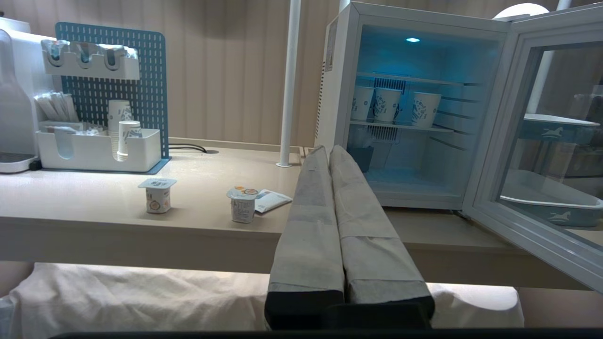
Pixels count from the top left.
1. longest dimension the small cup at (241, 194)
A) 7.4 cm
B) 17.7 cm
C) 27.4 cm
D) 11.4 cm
A) 7.4 cm
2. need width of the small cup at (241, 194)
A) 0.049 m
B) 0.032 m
A) 0.049 m
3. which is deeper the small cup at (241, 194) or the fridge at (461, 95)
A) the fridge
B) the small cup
A) the fridge
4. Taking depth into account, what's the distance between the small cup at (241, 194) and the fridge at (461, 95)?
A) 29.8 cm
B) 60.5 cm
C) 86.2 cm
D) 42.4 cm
B) 60.5 cm
